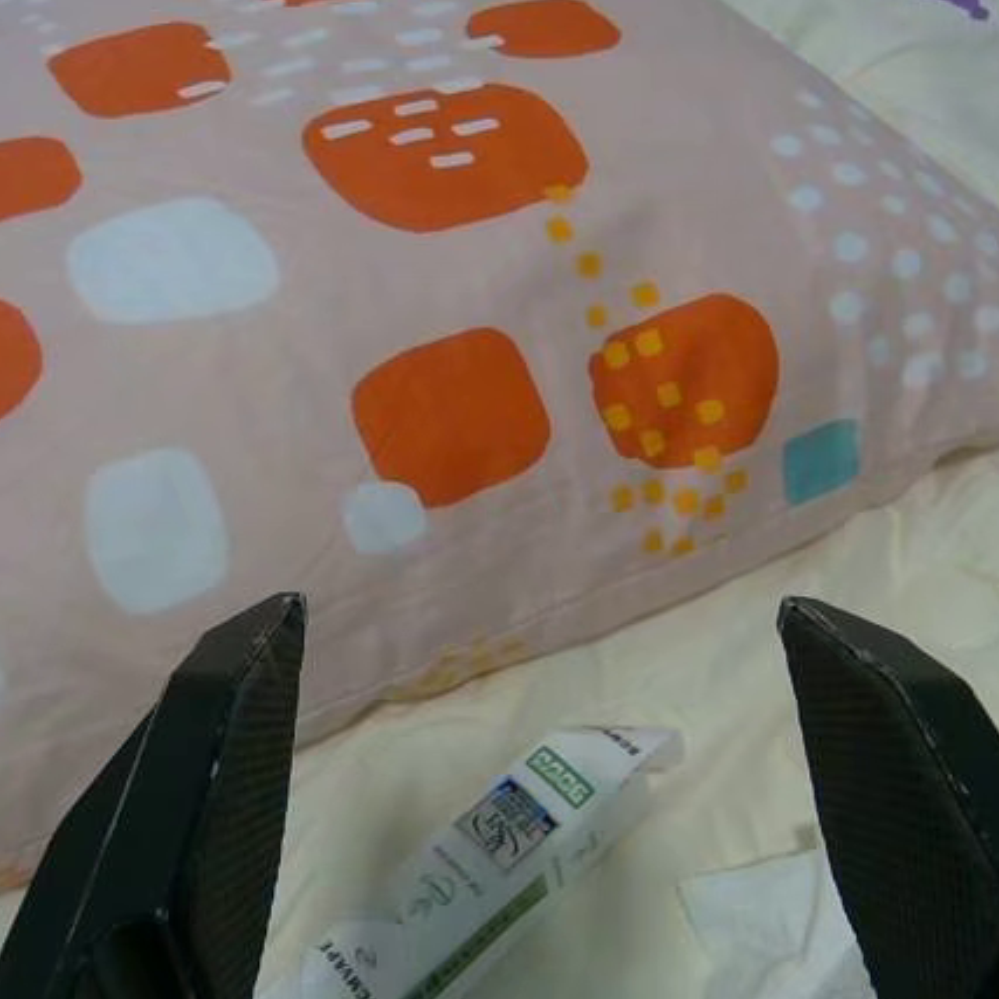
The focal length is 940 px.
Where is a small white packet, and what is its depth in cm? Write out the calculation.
Position in the image: (469, 850)
Edge pixels: (414, 854), (502, 951)
Apparent size = √((502 − 414)² + (951 − 854)²) = 131 px
Real size ≈ 4.2 cm
Depth = focal length × real size / apparent size = 940 × 4.2 / 131 = 30.1 cm
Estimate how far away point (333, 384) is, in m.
0.279
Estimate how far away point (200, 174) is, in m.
0.301
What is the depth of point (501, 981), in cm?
29.5
